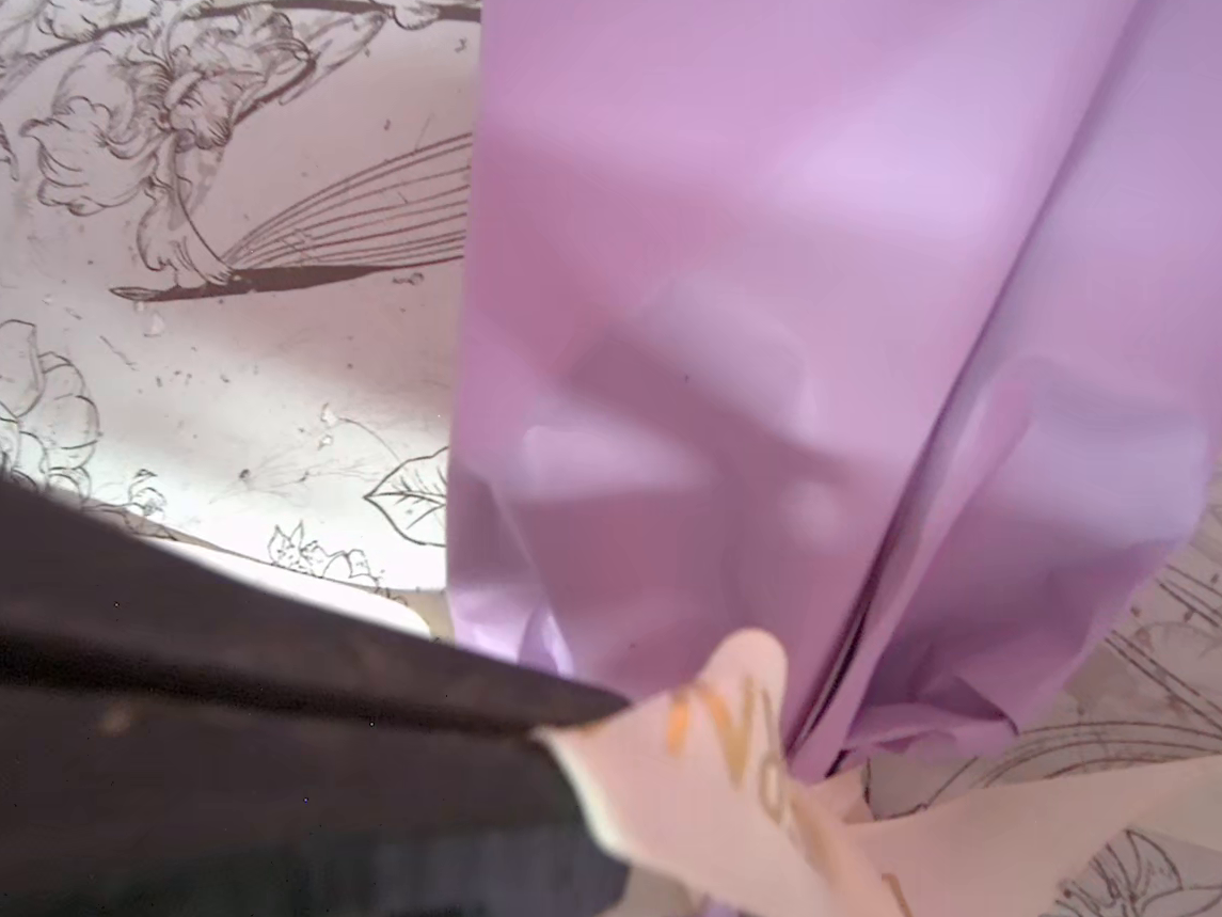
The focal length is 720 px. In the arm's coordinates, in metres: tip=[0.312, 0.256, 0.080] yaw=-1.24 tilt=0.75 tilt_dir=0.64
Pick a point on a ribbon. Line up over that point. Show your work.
Ribbon: pixel (725, 774)
Spot straight below the gripper: (701, 778)
Offset right in the picture ≈ 0.019 m
Offset up in the picture ≈ 0.016 m
Picture right, in the arm's axes = (cos(yaw), sin(yaw)) = (cos(-1.24), sin(-1.24)) = (0.325, -0.946)
Picture up, in the arm's axes = (-sin(yaw), cos(yaw)) = (0.946, 0.325)
Move = offset right × picture right + offset up × picture up = 0.019 × (0.325, -0.946) + 0.016 × (0.946, 0.325) = (0.021, -0.013) m
Goal = tip + move = (0.312, 0.256) + (0.021, -0.013) = (0.333, 0.243) m
Length of the move = √(0.021² + (-0.013)²) = 0.025 m
Lined up before moving (within 0.02 m)? 0.025 ≥ 0.02, so no
